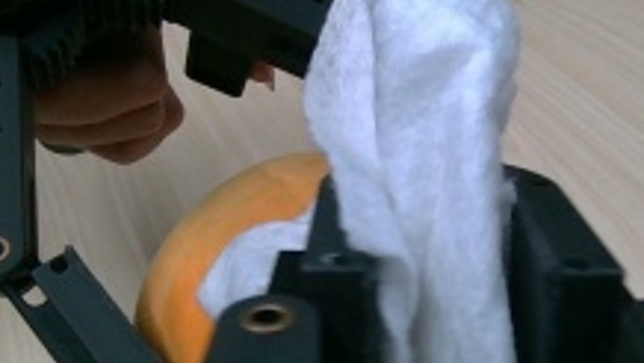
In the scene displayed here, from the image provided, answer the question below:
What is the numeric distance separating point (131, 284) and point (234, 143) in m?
0.093

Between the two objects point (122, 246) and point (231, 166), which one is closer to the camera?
point (122, 246)

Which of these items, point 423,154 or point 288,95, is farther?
point 288,95

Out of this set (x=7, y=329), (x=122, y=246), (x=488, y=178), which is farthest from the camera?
(x=122, y=246)

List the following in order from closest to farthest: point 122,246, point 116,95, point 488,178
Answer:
point 488,178
point 116,95
point 122,246

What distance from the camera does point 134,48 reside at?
7.25 inches

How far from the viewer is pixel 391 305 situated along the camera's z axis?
7.8cm

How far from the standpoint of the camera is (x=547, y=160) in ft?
0.967

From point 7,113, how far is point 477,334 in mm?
112

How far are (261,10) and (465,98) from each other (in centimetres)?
9.2

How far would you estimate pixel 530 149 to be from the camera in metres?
0.301

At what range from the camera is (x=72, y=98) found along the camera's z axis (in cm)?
18.0

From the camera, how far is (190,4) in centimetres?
16.2

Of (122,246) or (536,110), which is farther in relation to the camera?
(536,110)

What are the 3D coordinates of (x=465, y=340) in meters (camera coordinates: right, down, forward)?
(0.017, 0.019, 0.074)

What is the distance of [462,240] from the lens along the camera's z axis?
0.077m

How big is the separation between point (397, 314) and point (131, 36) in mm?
136

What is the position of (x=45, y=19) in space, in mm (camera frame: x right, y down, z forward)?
(-64, -38, 154)

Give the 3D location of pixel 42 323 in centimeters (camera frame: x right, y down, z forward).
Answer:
(-5.5, 2.8, 13.2)

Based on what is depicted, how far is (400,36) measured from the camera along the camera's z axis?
81 mm

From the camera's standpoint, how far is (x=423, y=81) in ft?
0.263

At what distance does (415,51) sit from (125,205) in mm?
253

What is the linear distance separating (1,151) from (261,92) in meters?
0.231
